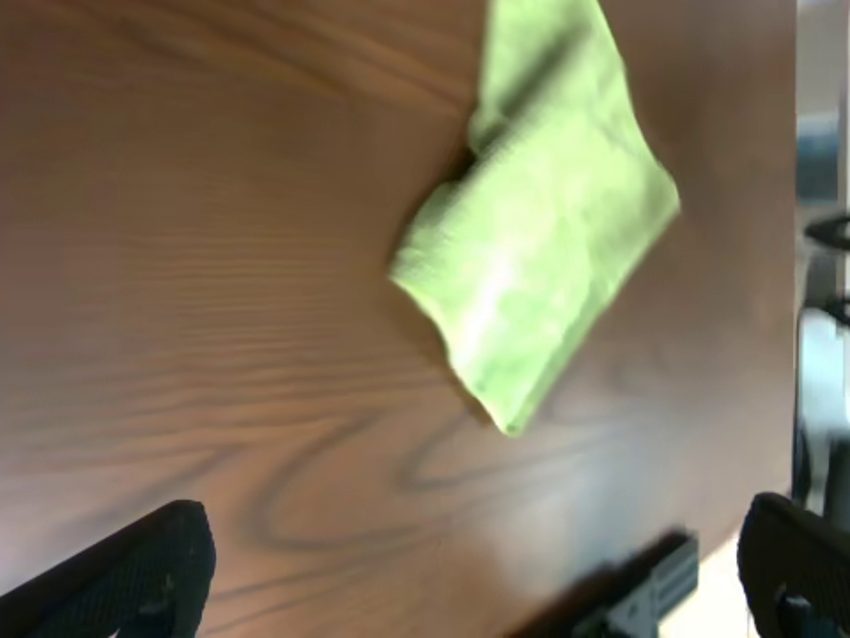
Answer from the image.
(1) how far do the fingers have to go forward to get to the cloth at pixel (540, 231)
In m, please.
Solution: Around 0.341 m.
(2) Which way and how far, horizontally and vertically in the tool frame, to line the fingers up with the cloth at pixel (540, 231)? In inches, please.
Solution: Right by 2.2 in, down by 2.2 in.
